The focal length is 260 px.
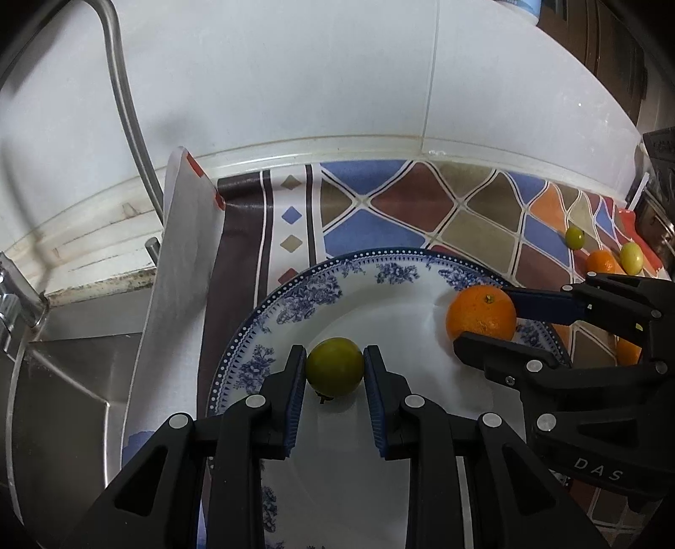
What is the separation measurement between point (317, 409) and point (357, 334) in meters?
0.05

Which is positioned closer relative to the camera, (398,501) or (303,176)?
(398,501)

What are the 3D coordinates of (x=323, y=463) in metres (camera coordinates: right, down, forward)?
(-0.005, 0.079, 0.097)

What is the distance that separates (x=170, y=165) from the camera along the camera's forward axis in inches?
5.11

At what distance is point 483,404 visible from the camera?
0.11 metres

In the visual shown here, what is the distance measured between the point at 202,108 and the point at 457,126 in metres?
0.24

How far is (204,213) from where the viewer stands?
0.17 meters

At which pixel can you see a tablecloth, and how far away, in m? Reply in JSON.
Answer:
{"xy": [182, 262], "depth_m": 0.131}

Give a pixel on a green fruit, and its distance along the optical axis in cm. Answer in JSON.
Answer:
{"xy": [334, 366], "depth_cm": 10.2}

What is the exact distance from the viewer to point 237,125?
6.90 inches

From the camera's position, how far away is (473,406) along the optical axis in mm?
113

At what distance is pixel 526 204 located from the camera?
0.24 meters

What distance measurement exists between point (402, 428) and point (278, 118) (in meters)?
0.23

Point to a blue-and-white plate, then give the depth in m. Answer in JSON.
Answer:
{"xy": [304, 296], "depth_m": 0.149}

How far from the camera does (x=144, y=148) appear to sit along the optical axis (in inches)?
3.84

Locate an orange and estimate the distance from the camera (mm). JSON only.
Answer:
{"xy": [481, 313], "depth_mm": 118}

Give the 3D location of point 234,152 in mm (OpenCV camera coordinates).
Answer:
(-87, -118, 193)

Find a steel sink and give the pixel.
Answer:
[63,380]

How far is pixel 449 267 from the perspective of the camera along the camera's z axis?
0.16m

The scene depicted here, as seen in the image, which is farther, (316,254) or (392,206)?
(392,206)

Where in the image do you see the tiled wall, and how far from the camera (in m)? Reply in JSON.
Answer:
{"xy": [338, 76], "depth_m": 0.159}

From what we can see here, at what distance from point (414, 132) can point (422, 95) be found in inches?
1.57
